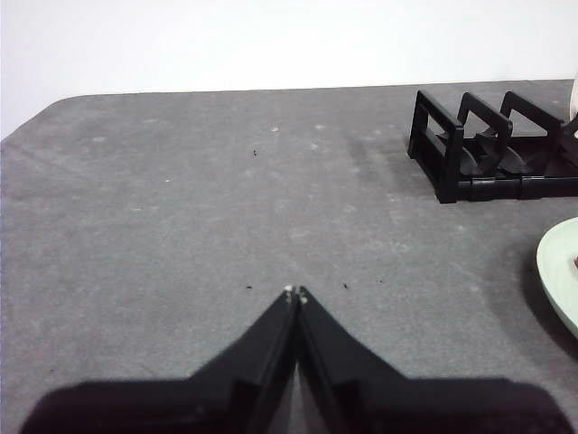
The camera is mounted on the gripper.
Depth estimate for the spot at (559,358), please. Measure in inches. 10.1
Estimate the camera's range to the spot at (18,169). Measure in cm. 49.1
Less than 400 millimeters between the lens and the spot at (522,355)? Yes
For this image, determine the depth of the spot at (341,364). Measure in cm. 8.3
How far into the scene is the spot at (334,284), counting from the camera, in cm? 31.7
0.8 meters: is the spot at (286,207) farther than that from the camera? No
